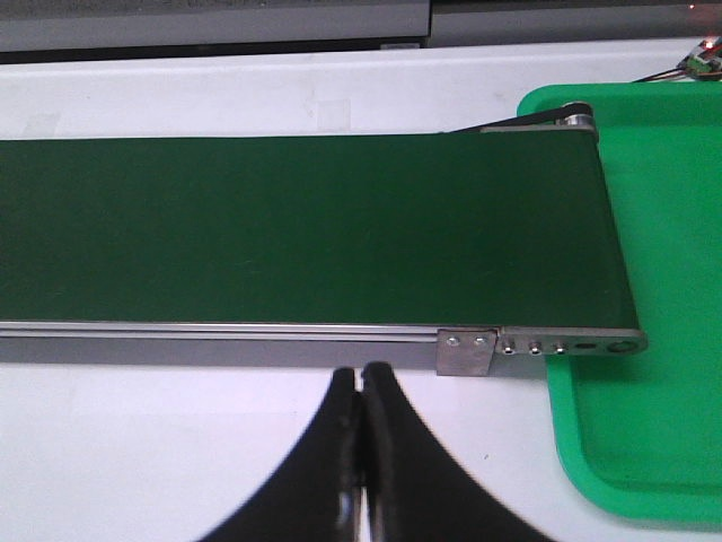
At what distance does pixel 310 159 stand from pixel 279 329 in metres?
0.127

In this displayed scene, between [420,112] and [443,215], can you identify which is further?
[420,112]

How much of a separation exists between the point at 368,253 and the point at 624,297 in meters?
0.149

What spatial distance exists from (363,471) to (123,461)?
321 mm

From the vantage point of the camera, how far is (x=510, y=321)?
31.4 cm

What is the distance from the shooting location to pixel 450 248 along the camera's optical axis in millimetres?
343

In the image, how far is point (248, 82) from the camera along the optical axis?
53.7cm

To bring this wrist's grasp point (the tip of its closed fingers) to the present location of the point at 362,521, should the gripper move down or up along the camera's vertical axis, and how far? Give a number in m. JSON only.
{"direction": "down", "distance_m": 0.071}

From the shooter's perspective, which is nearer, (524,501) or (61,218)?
(524,501)

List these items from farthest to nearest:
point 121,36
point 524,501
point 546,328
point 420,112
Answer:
1. point 121,36
2. point 420,112
3. point 524,501
4. point 546,328

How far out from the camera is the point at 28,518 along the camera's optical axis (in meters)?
0.342

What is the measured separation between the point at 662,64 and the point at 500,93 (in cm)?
14.9

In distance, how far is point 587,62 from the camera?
51.7cm

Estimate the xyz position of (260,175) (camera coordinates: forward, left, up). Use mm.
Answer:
(384, 67, 57)

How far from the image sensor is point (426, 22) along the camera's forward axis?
0.530 meters

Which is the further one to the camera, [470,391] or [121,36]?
[121,36]

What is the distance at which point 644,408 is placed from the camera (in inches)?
13.74

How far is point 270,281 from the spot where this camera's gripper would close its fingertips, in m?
0.231

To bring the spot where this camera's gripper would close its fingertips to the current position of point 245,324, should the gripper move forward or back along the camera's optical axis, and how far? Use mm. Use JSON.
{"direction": "forward", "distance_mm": 211}

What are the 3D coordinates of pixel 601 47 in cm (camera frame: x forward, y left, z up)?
(52.5, -22.9, 19.7)

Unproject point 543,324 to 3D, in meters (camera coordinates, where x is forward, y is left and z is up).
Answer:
(0.311, -0.104, -0.037)

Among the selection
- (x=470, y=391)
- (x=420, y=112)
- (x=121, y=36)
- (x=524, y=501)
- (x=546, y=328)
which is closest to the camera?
(x=546, y=328)

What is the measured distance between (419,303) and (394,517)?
0.262 metres

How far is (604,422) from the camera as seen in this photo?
347 millimetres

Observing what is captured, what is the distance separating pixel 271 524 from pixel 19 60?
655 mm

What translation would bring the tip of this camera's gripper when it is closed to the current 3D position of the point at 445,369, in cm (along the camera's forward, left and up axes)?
(24.7, -5.4, -4.1)

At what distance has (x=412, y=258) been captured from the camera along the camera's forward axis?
0.342m
